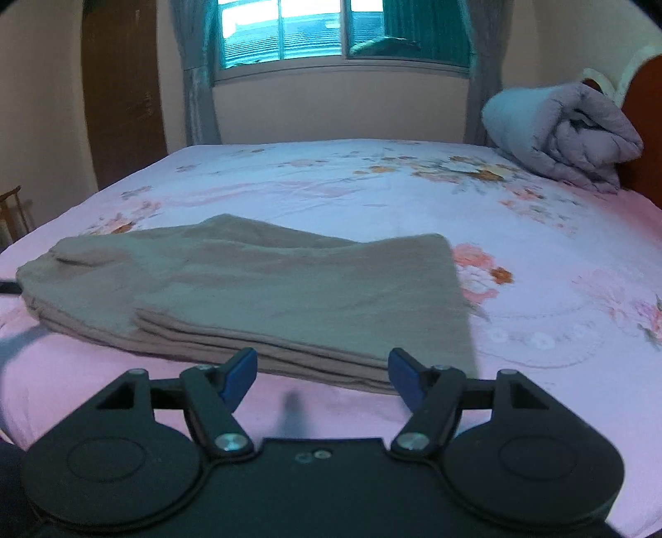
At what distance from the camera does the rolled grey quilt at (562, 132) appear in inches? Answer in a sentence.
In camera coordinates, the rolled grey quilt at (562, 132) has a depth of 24.1 in.
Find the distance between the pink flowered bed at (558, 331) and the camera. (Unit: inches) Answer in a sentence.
The range from the camera to the pink flowered bed at (558, 331) is 8.6 in.
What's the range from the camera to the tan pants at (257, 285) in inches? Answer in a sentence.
The distance from the camera to the tan pants at (257, 285) is 10.7 in.
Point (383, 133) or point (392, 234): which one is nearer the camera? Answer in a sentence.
Of point (383, 133) and point (392, 234), the lower depth value goes to point (392, 234).
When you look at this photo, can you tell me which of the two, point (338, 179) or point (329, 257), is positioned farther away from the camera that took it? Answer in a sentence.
Comparing point (329, 257) and point (338, 179), the more distant object is point (338, 179).
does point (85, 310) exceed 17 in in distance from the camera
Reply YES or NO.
NO
